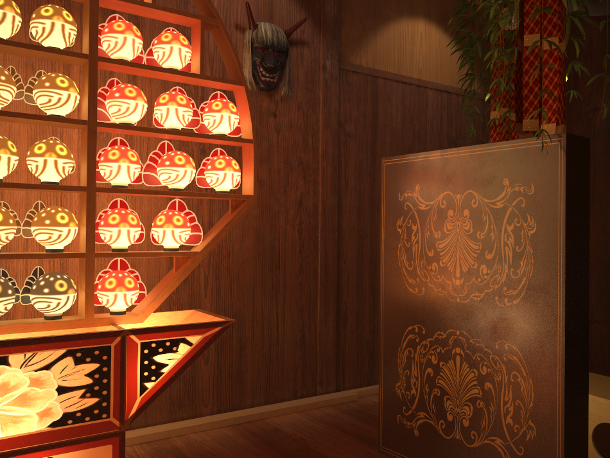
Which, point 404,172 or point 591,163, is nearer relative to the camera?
point 404,172

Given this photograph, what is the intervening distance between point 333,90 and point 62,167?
1727 millimetres

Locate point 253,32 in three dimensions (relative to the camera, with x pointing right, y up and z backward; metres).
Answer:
(-0.26, 1.00, -2.90)

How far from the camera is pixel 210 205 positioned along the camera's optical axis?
112 inches

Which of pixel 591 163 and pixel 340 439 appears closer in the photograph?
pixel 340 439

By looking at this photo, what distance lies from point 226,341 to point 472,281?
4.62 feet

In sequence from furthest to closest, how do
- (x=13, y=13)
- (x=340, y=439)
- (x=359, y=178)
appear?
(x=359, y=178) > (x=340, y=439) > (x=13, y=13)

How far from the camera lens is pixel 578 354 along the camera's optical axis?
5.60 feet

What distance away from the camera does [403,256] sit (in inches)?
86.5

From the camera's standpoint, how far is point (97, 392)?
1829 millimetres

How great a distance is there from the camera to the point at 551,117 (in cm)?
179

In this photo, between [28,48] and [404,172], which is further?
[404,172]

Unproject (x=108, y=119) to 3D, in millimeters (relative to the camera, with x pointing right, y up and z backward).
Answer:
(-701, 391, -2077)

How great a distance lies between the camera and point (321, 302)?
3.17m

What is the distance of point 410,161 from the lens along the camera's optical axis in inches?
85.6

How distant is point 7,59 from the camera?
2368mm

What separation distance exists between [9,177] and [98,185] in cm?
34

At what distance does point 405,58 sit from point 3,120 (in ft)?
7.85

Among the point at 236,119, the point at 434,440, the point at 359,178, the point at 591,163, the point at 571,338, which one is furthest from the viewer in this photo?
the point at 591,163

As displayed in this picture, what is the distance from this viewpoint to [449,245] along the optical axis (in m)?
2.01

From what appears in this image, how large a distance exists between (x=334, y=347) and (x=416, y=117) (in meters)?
1.52

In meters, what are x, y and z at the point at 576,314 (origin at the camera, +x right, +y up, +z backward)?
(0.84, -0.26, -1.70)

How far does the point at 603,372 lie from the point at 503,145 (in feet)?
8.90
